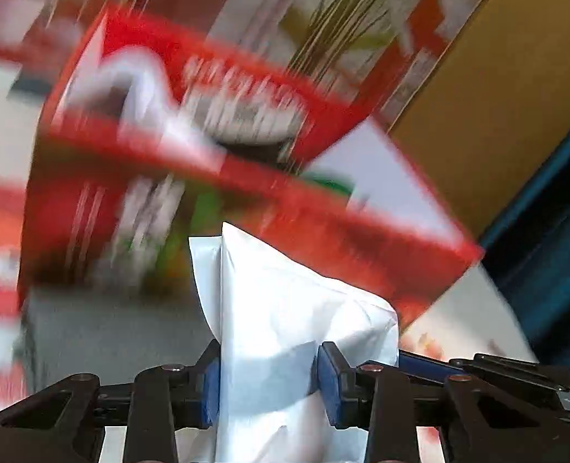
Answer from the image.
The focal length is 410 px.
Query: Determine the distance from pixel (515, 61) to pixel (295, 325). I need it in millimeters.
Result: 752 millimeters
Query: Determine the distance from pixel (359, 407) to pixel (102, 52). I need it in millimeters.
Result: 355 millimeters
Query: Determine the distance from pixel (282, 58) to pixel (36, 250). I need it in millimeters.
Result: 555 millimeters
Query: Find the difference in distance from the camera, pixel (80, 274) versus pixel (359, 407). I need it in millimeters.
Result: 103 millimeters
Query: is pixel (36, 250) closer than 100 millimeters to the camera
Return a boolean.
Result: false
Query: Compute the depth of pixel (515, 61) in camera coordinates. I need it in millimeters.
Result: 640 millimeters
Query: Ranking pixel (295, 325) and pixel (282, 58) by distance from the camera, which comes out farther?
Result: pixel (282, 58)
